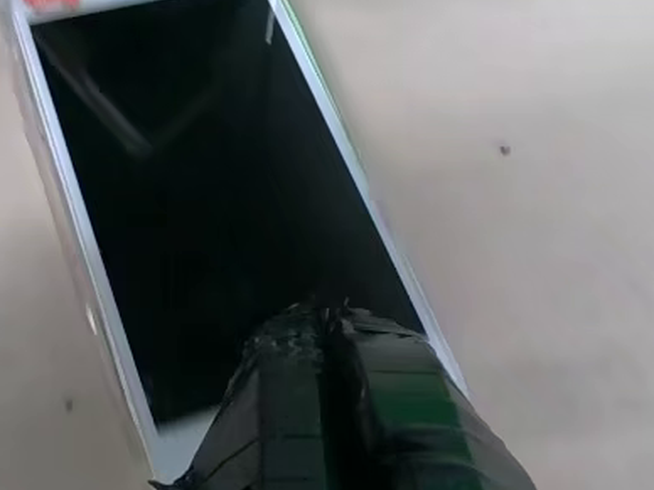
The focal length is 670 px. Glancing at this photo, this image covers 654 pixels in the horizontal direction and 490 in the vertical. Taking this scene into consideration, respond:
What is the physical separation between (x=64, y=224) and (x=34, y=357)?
0.085 ft

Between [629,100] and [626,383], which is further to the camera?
[629,100]

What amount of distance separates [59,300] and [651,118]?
0.450 ft

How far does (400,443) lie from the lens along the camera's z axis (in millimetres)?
63

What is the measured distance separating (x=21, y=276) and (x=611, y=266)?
0.118 meters

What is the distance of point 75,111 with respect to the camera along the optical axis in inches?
5.07

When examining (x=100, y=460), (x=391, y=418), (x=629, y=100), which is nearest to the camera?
(x=391, y=418)

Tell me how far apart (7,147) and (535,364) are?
0.111 m

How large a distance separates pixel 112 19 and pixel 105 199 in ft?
0.138

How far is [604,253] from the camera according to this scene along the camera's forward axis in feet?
0.480

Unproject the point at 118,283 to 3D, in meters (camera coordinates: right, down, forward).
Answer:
(-0.038, 0.007, 0.118)

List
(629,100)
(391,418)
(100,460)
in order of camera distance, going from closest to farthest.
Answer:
(391,418) → (100,460) → (629,100)

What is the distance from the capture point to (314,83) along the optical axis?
0.478 ft

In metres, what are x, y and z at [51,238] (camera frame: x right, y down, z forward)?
(-0.052, -0.001, 0.120)

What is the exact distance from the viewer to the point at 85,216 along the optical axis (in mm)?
122

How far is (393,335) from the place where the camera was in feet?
0.273

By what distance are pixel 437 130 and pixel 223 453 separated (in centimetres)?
10.1

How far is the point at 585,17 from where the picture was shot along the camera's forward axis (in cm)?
17.1

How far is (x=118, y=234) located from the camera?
0.122 m

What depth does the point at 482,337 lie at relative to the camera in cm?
13.2

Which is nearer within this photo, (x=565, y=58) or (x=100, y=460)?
(x=100, y=460)

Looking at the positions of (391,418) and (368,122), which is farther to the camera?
(368,122)

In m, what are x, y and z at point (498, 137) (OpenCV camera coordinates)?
(0.037, -0.023, 0.152)
